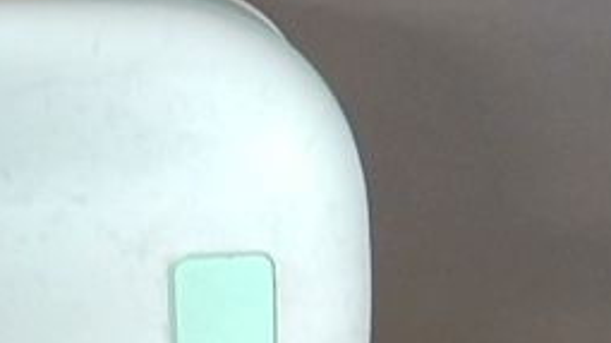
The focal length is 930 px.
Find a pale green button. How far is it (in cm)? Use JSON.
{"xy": [224, 291], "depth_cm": 22.7}
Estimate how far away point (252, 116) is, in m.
0.221
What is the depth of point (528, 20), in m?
0.395
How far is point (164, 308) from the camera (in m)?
0.227
